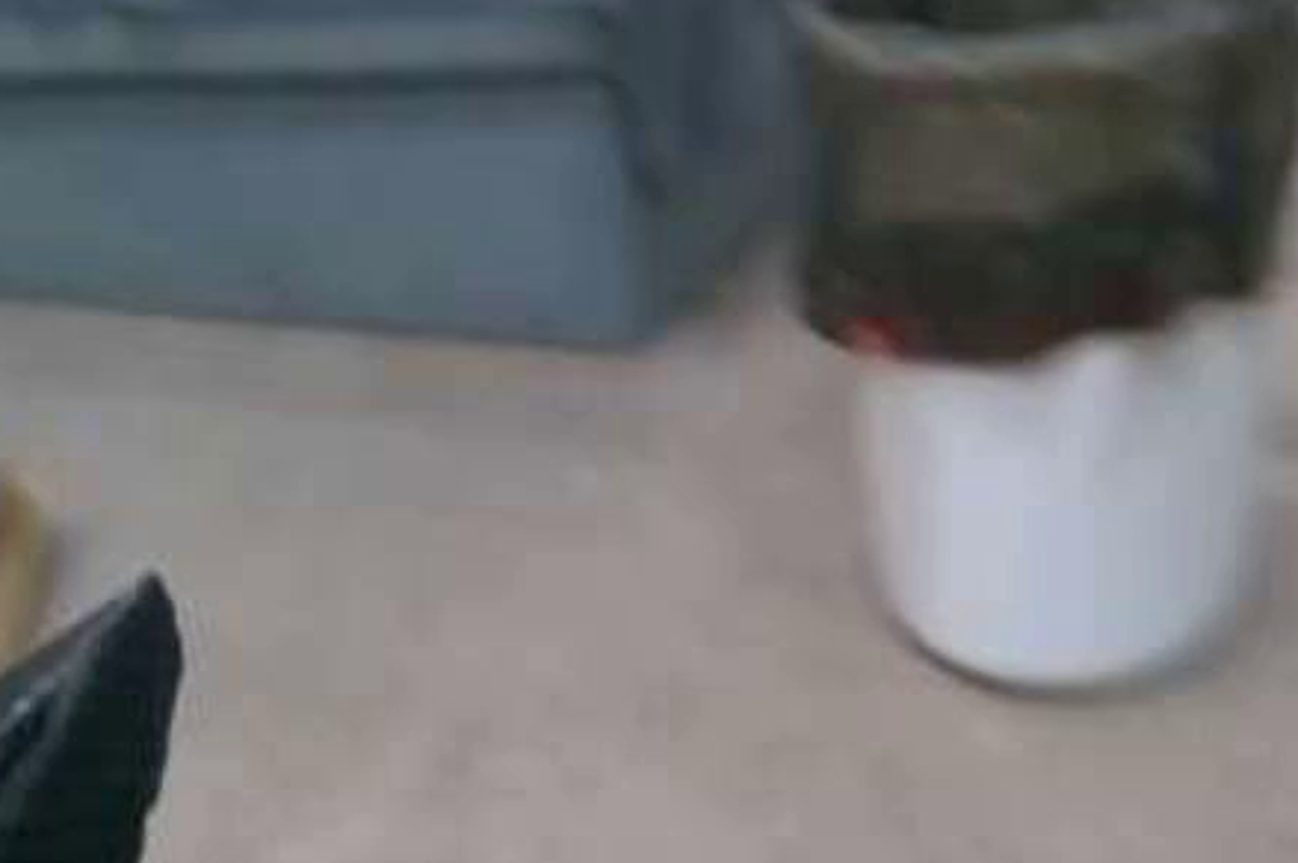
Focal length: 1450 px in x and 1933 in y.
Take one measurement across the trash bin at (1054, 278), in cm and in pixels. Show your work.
Real span: about 21.7 cm
Edges: (809, 245), (1260, 307)
Apparent span = sqrt((1260 - 809)^2 + (307 - 245)^2) = 455 px
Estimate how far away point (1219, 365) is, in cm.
68.7
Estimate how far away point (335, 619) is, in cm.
86.2
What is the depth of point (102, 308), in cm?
137.4
